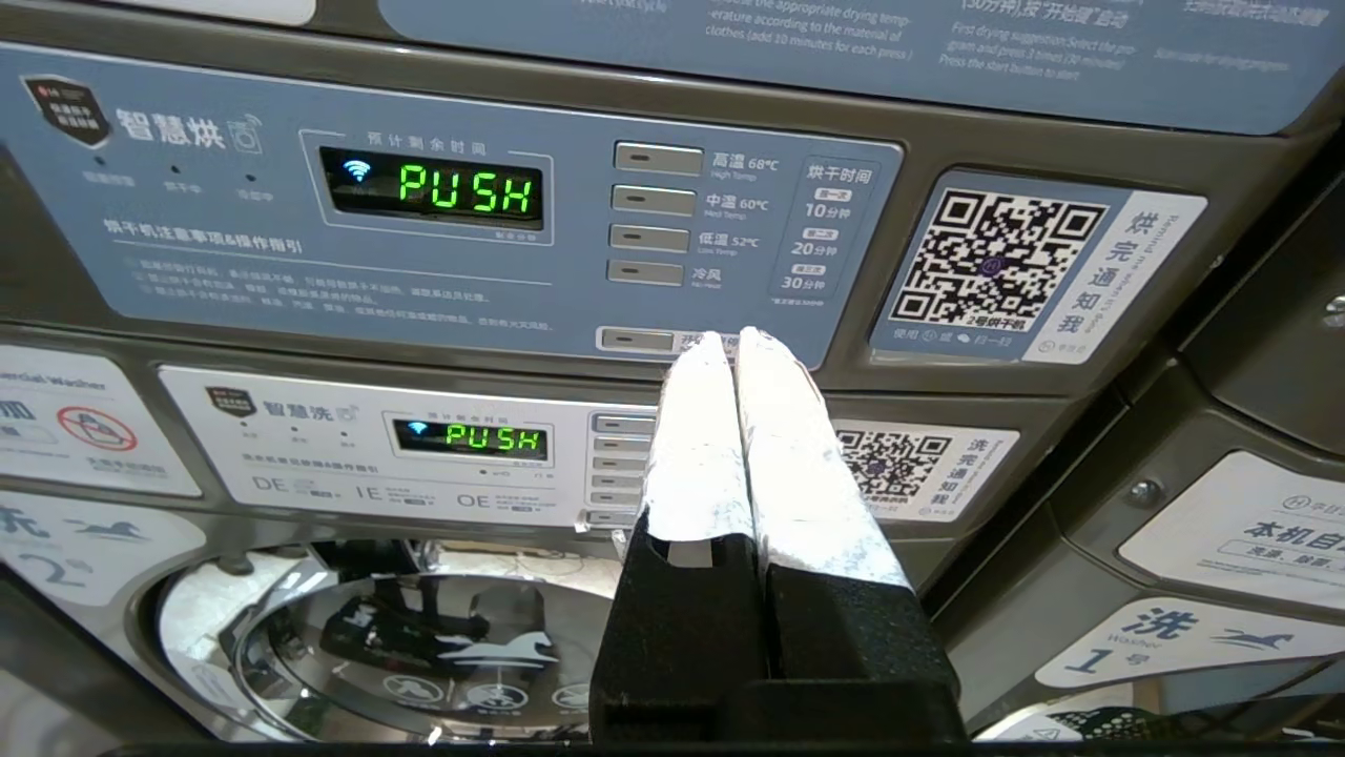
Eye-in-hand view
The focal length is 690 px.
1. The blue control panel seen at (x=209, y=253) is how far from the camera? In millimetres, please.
234 mm, roughly.
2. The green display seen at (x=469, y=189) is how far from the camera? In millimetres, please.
217 mm, roughly.
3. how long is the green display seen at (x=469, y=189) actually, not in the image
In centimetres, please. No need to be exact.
It's 7 cm long.
